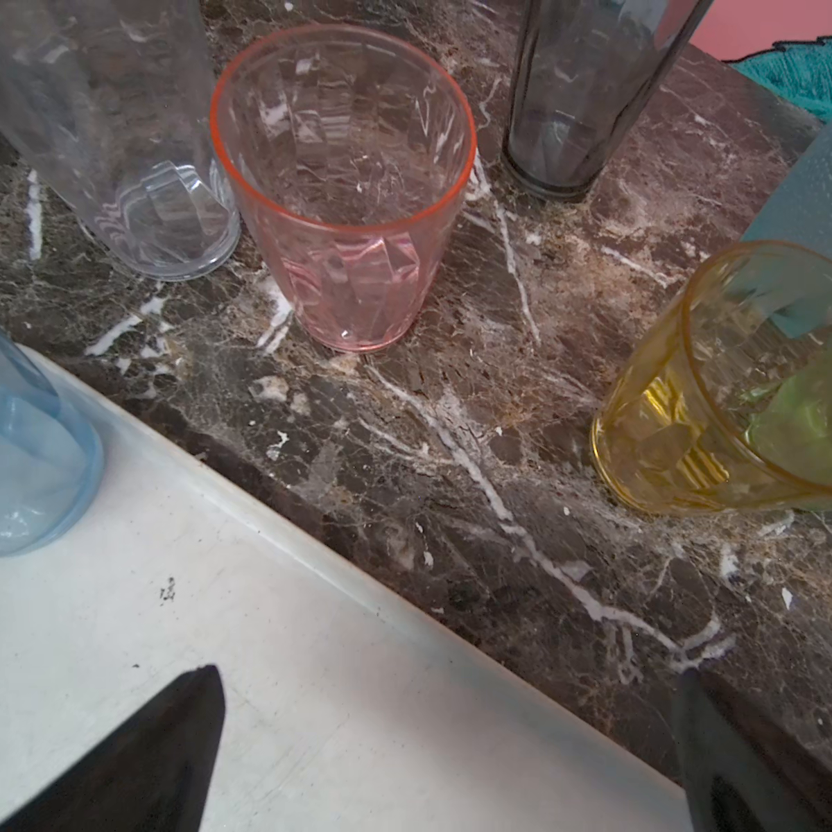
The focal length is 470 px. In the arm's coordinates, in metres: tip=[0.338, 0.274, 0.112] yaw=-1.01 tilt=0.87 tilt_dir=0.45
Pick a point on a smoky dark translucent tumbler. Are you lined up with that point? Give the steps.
Smoky dark translucent tumbler: at (595, 56)
Spot straight below the gripper: (406, 668)
Error right in the image ~ 0.072 m
Error up in the image ~ 0.231 m
Image right, in the arm's axes = (cos(yaw), sin(yaw)) = (cos(-1.01), sin(-1.01)) = (0.532, -0.847)
Image up, in the arm's axes = (-sin(yaw), cos(yaw)) = (0.847, 0.532)
Move = error right * image right + error up * image up = 0.072 * (0.532, -0.847) + 0.231 * (0.847, 0.532) = (0.234, 0.062) m
Target = tip + move = (0.338, 0.274) + (0.234, 0.062) = (0.572, 0.336) m
Distance to move = sqrt(0.234**2 + 0.062**2) = 0.242 m
Lined up (within 0.02 m)? 0.242 >= 0.02, so no
